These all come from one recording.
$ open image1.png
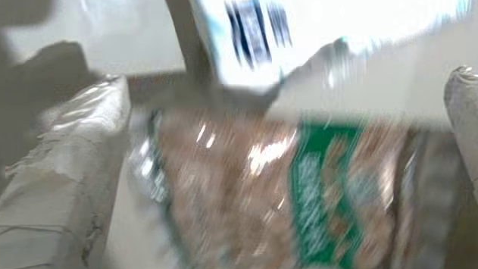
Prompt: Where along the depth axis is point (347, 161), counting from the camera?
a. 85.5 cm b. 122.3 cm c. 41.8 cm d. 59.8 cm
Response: c

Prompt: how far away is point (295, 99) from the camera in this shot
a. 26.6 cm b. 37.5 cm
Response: b

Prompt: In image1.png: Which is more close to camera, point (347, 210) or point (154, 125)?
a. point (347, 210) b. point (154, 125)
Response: b

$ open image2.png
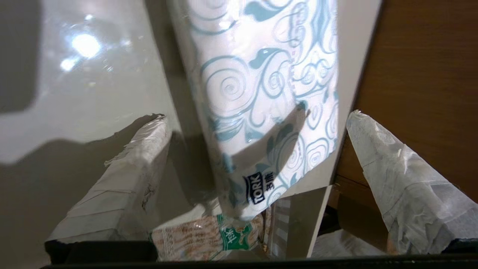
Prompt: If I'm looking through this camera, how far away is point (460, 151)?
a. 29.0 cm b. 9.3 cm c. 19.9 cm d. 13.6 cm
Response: c

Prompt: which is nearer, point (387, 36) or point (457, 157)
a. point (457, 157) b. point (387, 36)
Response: a

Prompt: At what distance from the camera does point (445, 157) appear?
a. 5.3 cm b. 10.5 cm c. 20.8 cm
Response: c

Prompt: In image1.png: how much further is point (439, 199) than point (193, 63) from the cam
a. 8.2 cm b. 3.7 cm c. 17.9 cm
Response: a

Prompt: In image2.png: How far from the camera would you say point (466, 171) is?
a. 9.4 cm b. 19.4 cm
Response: b

